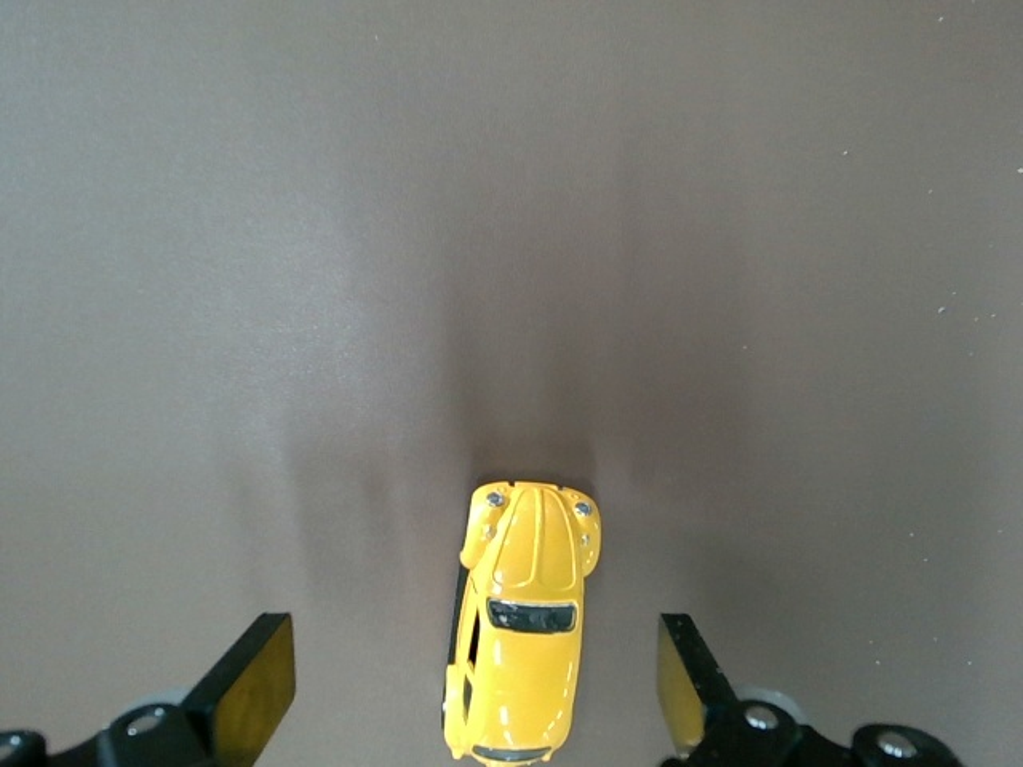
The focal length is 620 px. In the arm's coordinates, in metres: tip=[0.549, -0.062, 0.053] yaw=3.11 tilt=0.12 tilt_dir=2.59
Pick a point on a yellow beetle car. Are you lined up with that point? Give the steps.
Yellow beetle car: at (520, 641)
Going straight down, the gripper lands at: (472, 557)
Error right in the picture ≈ 0.014 m
Error up in the picture ≈ -0.023 m
Picture right, in the arm's axes = (cos(yaw), sin(yaw)) = (cos(3.11), sin(3.11)) = (-1.000, 0.032)
Picture up, in the arm's axes = (-sin(yaw), cos(yaw)) = (-0.032, -1.000)
Move = error right × picture right + error up × picture up = 0.014 × (-1.000, 0.032) + (-0.023) × (-0.032, -1.000) = (-0.013, 0.023) m
Target = tip + move = (0.549, -0.062) + (-0.013, 0.023) = (0.536, -0.039) m
Distance to move = √((-0.013)² + 0.023²) = 0.026 m
Lined up (within 0.02 m)? 0.026 ≥ 0.02, so no
